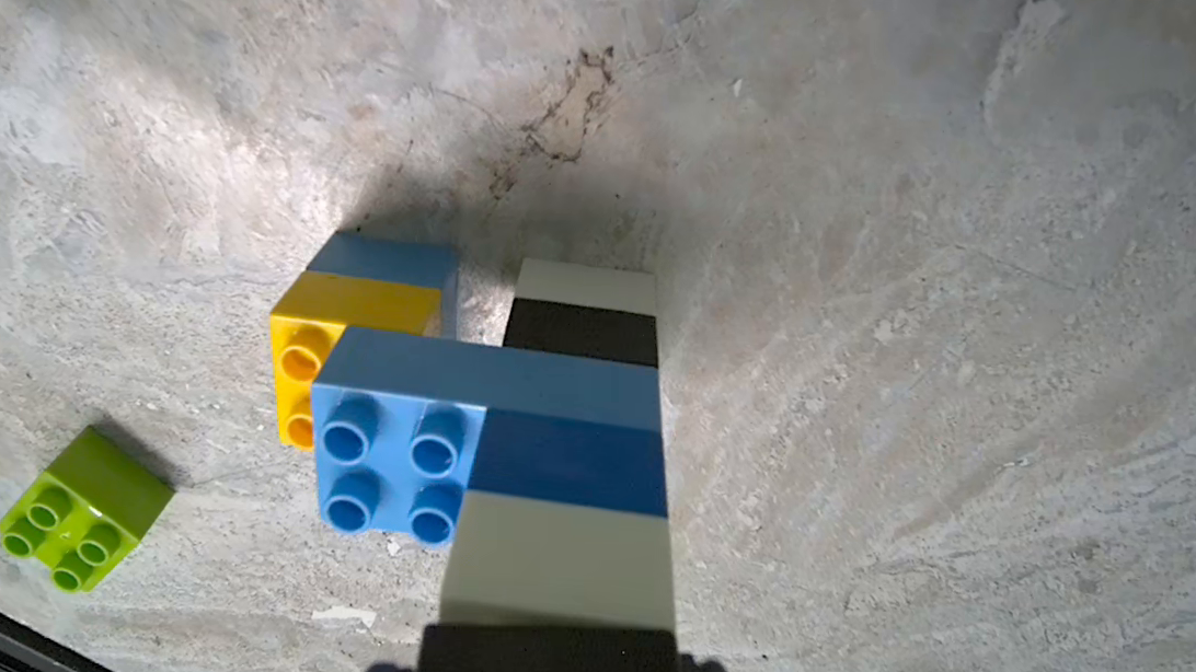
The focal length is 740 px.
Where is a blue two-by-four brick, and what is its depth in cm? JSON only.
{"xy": [547, 459], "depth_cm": 11.0}
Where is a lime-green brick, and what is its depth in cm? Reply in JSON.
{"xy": [93, 504], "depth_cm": 21.0}
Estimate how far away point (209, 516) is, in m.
0.237
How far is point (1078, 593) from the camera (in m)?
0.228
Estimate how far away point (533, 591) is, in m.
0.088
